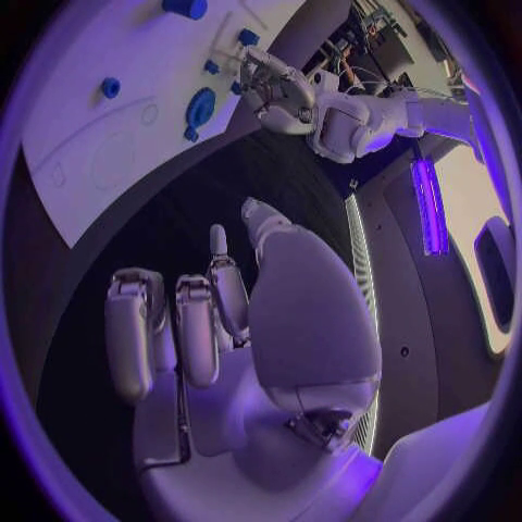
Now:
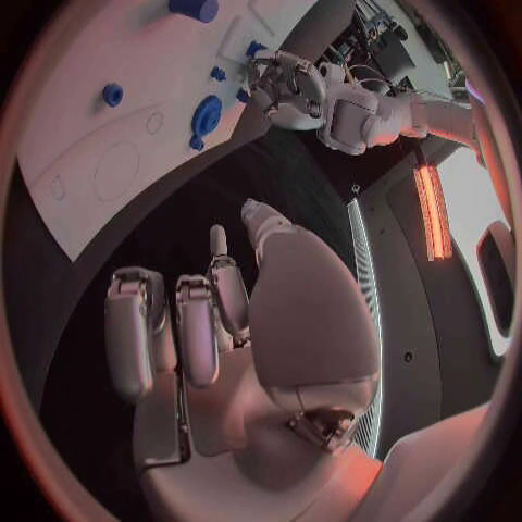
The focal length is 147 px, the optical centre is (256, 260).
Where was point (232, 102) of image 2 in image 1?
[226, 95]
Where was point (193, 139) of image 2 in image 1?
[187, 131]
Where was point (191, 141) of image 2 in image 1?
[186, 133]
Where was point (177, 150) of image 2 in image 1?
[173, 141]
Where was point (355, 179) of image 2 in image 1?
[353, 175]
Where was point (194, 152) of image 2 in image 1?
[189, 143]
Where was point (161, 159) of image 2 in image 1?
[157, 149]
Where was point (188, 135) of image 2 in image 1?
[183, 126]
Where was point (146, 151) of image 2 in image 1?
[142, 141]
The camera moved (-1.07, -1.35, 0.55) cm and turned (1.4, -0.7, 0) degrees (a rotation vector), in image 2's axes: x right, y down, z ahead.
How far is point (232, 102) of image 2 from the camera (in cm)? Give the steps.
Match in image 1: (226, 95)
Lens distortion: too large to triangulate
Depth ≈ 23.1 cm
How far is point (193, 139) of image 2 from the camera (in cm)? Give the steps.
Match in image 1: (187, 131)
Lens distortion: too large to triangulate
Depth ≈ 21.0 cm
